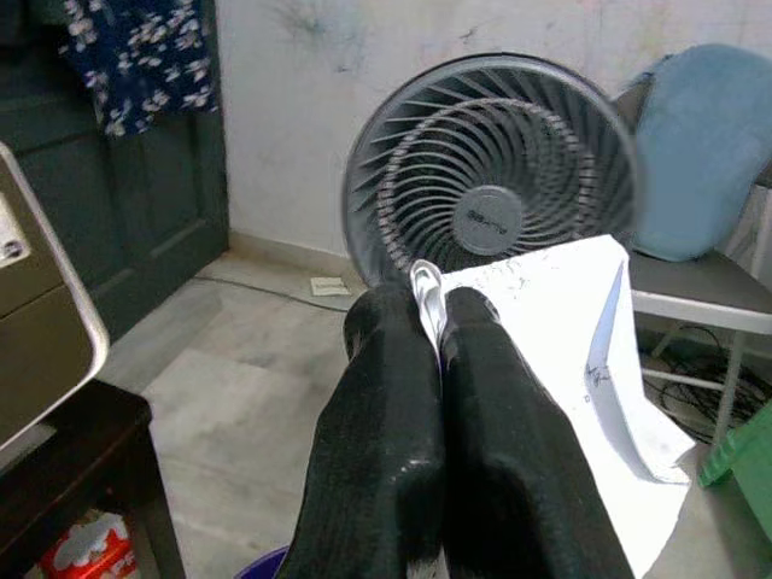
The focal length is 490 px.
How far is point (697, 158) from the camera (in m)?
1.007
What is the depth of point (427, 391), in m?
0.063
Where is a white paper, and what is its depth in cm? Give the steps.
Position in the image: (561, 298)
Opposite edges: (524, 256), (685, 494)
Size in the image = √((685 − 524)² + (494 − 256)²) = 287 px
Real size ≈ 6.9 cm
Depth = focal length × real size ÷ size in the image = 490 × 6.9 ÷ 287 = 11.8 cm
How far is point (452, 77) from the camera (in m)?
0.387
